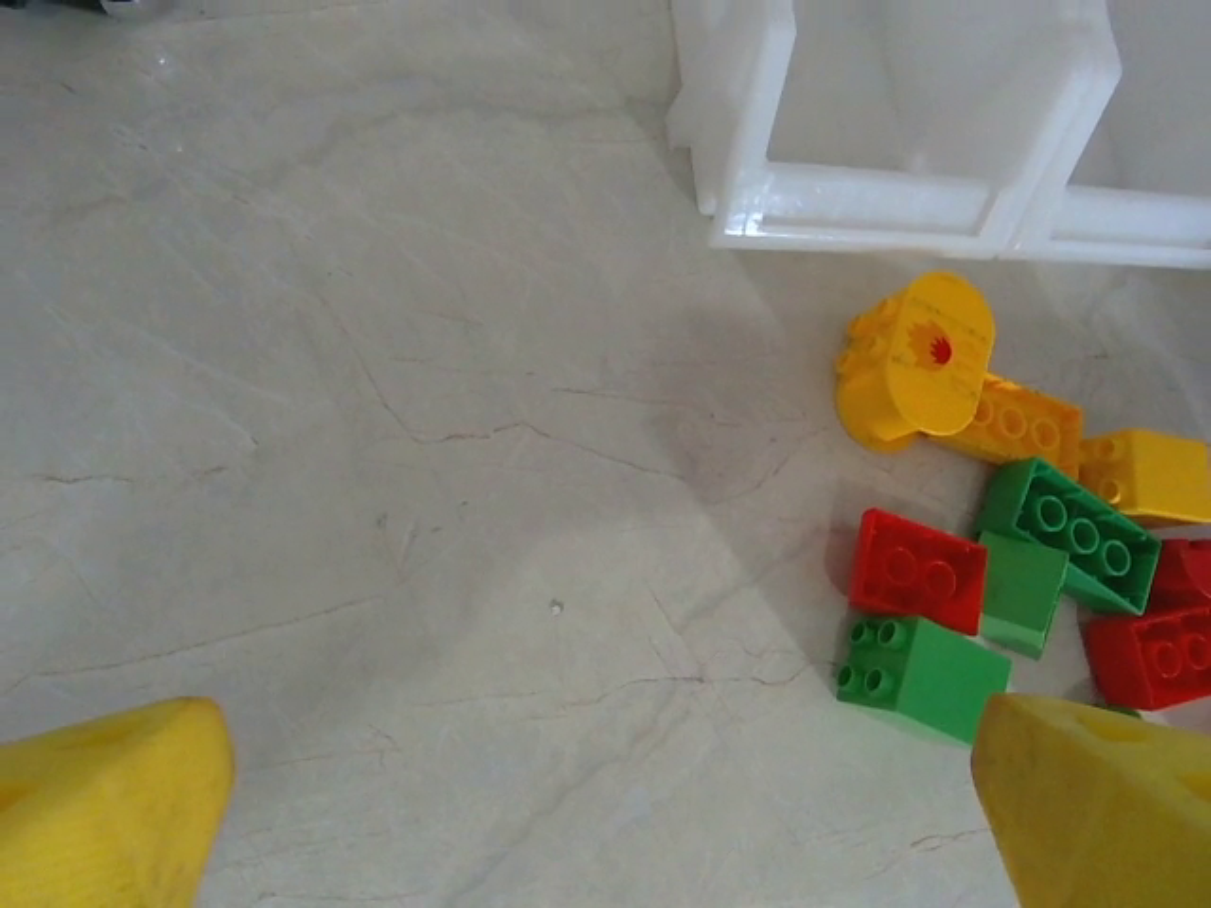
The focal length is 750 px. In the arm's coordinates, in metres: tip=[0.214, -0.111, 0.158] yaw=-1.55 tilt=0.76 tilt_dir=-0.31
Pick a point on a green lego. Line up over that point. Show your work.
Green lego: pixel (911, 666)
Going straight down, the gripper lands at: (457, 688)
Error right in the picture ~ 0.136 m
Error up in the picture ~ 0.004 m
Picture right, in the arm's axes = (cos(yaw), sin(yaw)) = (cos(-1.55), sin(-1.55)) = (0.021, -1.000)
Picture up, in the arm's axes = (-sin(yaw), cos(yaw)) = (1.000, 0.021)
Move = error right * picture right + error up * picture up = 0.136 * (0.021, -1.000) + 0.004 * (1.000, 0.021) = (0.007, -0.136) m
New position = tip + move = (0.214, -0.111) + (0.007, -0.136) = (0.221, -0.247) m
Length of the move = sqrt(0.007**2 + (-0.136)**2) = 0.136 m
Lined up to begin with (within 0.02 m)? 0.136 >= 0.02, so no
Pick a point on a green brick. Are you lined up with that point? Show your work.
Green brick: pixel (1024, 585)
Going straight down, the gripper lands at: (457, 688)
Error right in the picture ~ 0.192 m
Error up in the picture ~ 0.031 m
Picture right, in the arm's axes = (cos(yaw), sin(yaw)) = (cos(-1.55), sin(-1.55)) = (0.021, -1.000)
Picture up, in the arm's axes = (-sin(yaw), cos(yaw)) = (1.000, 0.021)
Move = error right * picture right + error up * picture up = 0.192 * (0.021, -1.000) + 0.031 * (1.000, 0.021) = (0.035, -0.191) m
New position = tip + move = (0.214, -0.111) + (0.035, -0.191) = (0.249, -0.302) m
Length of the move = sqrt(0.035**2 + (-0.191)**2) = 0.194 m
Lined up (within 0.02 m)? 0.194 >= 0.02, so no
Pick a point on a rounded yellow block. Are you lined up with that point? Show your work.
Rounded yellow block: pixel (914, 358)
Going straight down, the gripper lands at: (457, 688)
Error right in the picture ~ 0.148 m
Error up in the picture ~ 0.108 m
Picture right, in the arm's axes = (cos(yaw), sin(yaw)) = (cos(-1.55), sin(-1.55)) = (0.021, -1.000)
Picture up, in the arm's axes = (-sin(yaw), cos(yaw)) = (1.000, 0.021)
Move = error right * picture right + error up * picture up = 0.148 * (0.021, -1.000) + 0.108 * (1.000, 0.021) = (0.111, -0.146) m
New position = tip + move = (0.214, -0.111) + (0.111, -0.146) = (0.325, -0.257) m
Length of the move = sqrt(0.111**2 + (-0.146)**2) = 0.183 m
Lined up (within 0.02 m)? 0.183 >= 0.02, so no
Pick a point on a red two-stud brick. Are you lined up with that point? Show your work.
Red two-stud brick: pixel (914, 568)
Going straight down, the gripper lands at: (457, 688)
Error right in the picture ~ 0.149 m
Error up in the picture ~ 0.036 m
Picture right, in the arm's axes = (cos(yaw), sin(yaw)) = (cos(-1.55), sin(-1.55)) = (0.021, -1.000)
Picture up, in the arm's axes = (-sin(yaw), cos(yaw)) = (1.000, 0.021)
Move = error right * picture right + error up * picture up = 0.149 * (0.021, -1.000) + 0.036 * (1.000, 0.021) = (0.039, -0.148) m
New position = tip + move = (0.214, -0.111) + (0.039, -0.148) = (0.253, -0.259) m
Length of the move = sqrt(0.039**2 + (-0.148)**2) = 0.153 m
Lined up (within 0.02 m)? 0.153 >= 0.02, so no
